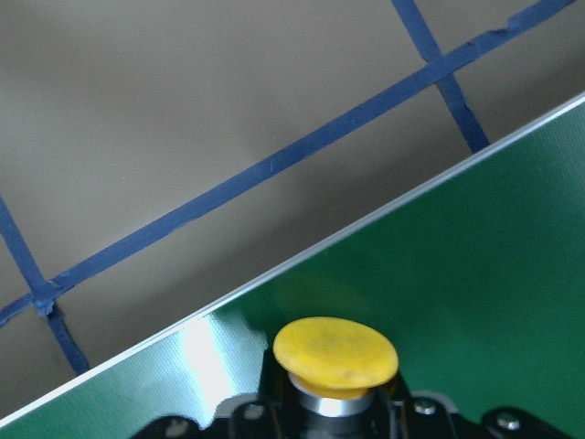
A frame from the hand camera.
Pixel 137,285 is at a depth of 23 cm.
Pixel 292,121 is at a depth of 23 cm.
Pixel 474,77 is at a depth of 22 cm.
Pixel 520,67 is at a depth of 22 cm.
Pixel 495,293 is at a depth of 16 cm.
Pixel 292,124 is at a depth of 23 cm.
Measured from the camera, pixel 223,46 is 23 cm away.
